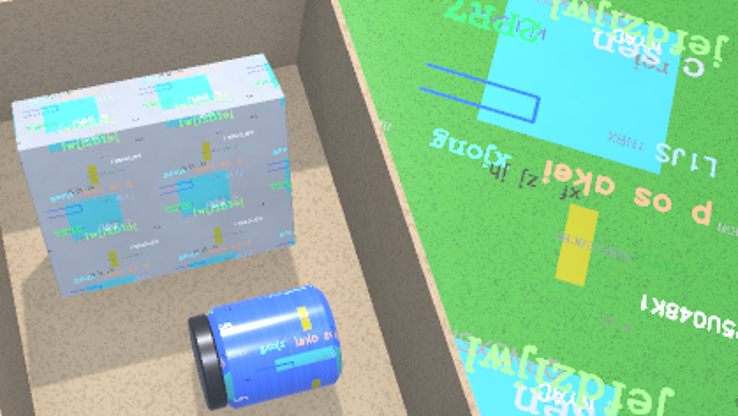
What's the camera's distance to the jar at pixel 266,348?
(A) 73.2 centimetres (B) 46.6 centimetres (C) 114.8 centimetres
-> (A) 73.2 centimetres
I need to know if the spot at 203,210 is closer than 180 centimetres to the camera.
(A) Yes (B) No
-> (A) Yes
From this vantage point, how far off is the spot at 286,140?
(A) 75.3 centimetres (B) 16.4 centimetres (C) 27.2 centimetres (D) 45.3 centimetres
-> (A) 75.3 centimetres
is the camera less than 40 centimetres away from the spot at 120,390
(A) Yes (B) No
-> (B) No
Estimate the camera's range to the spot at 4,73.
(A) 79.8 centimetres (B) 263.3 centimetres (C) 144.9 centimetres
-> (A) 79.8 centimetres
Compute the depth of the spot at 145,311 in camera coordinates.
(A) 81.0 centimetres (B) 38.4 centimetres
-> (A) 81.0 centimetres
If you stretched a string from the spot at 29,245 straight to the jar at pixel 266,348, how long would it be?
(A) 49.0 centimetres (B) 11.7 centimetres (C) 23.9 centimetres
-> (C) 23.9 centimetres
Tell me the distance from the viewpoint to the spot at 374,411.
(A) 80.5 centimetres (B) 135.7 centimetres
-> (A) 80.5 centimetres
